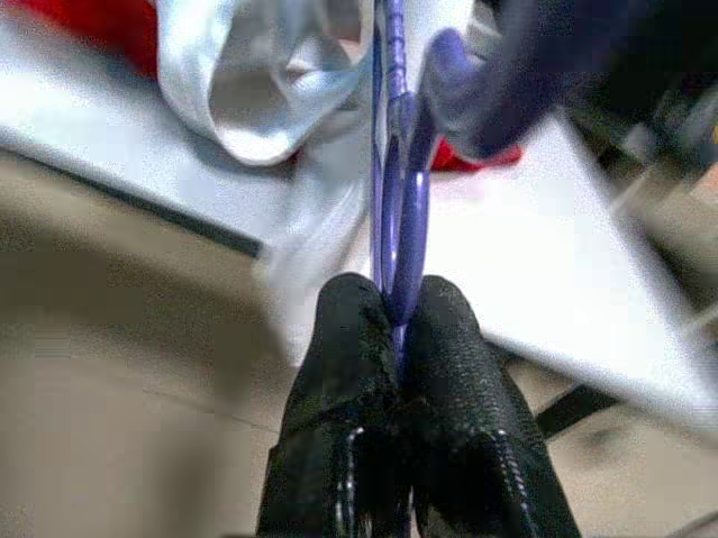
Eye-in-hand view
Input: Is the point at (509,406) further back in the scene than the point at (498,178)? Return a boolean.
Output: False
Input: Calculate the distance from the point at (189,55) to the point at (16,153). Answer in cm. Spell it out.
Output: Ten centimetres
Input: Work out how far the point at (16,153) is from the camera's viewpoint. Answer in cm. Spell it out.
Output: Twenty-four centimetres
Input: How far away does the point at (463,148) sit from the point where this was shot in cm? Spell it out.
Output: Six centimetres
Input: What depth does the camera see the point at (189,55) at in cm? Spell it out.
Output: Twenty-five centimetres
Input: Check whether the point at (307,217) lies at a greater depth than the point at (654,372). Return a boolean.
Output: False
